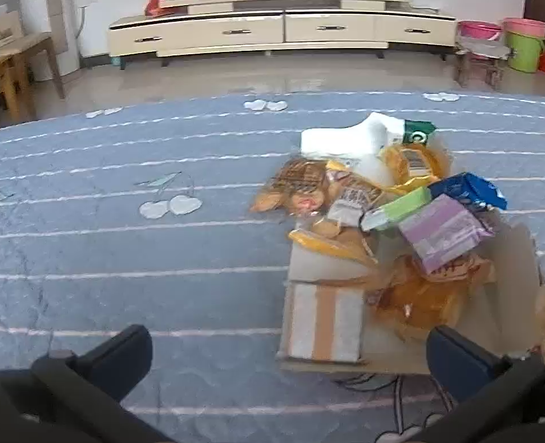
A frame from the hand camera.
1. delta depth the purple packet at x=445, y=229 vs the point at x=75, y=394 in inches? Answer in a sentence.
Behind the point at x=75, y=394, at a greater camera distance, sits the purple packet at x=445, y=229, by 7.5 inches.
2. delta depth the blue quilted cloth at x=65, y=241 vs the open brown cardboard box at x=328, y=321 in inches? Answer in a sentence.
Behind the open brown cardboard box at x=328, y=321, at a greater camera distance, sits the blue quilted cloth at x=65, y=241, by 5.2 inches.
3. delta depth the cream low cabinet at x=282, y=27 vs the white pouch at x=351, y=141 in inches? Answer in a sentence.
Behind the white pouch at x=351, y=141, at a greater camera distance, sits the cream low cabinet at x=282, y=27, by 73.5 inches.
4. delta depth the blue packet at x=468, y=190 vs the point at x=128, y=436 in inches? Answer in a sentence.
Behind the point at x=128, y=436, at a greater camera distance, sits the blue packet at x=468, y=190, by 9.0 inches.
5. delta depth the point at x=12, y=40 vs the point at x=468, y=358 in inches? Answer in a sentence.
Behind the point at x=468, y=358, at a greater camera distance, sits the point at x=12, y=40, by 68.6 inches.
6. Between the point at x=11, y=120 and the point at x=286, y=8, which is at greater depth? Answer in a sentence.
Of the point at x=11, y=120 and the point at x=286, y=8, the more remote from the camera is the point at x=286, y=8.
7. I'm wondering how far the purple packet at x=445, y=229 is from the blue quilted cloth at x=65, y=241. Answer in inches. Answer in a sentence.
The segment joining the blue quilted cloth at x=65, y=241 and the purple packet at x=445, y=229 has a length of 13.0 inches.
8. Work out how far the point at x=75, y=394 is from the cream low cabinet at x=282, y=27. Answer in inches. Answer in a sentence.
The distance separating the point at x=75, y=394 and the cream low cabinet at x=282, y=27 is roughly 100.8 inches.
